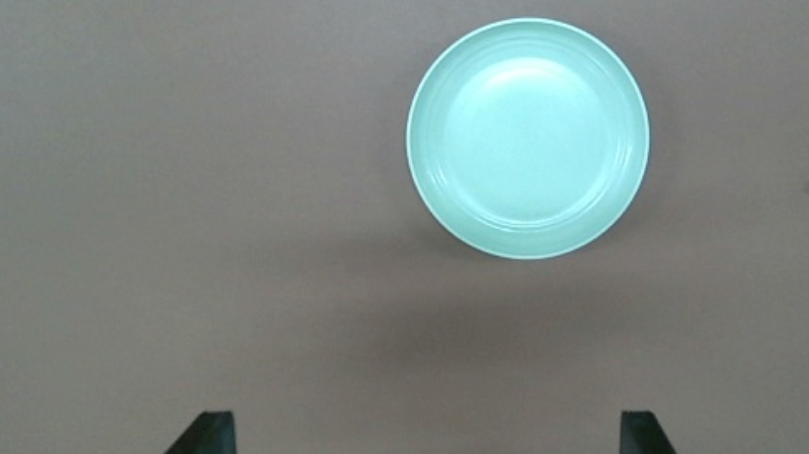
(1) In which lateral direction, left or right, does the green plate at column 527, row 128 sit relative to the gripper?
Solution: right
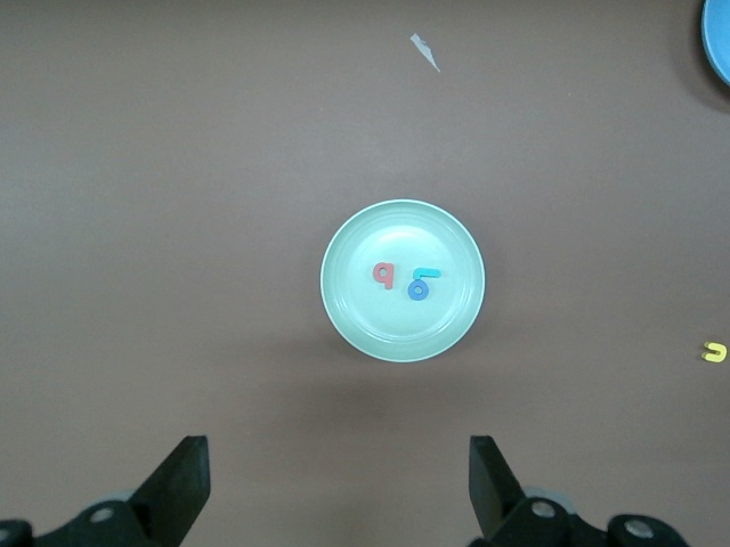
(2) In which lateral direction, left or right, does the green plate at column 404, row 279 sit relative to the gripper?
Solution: right
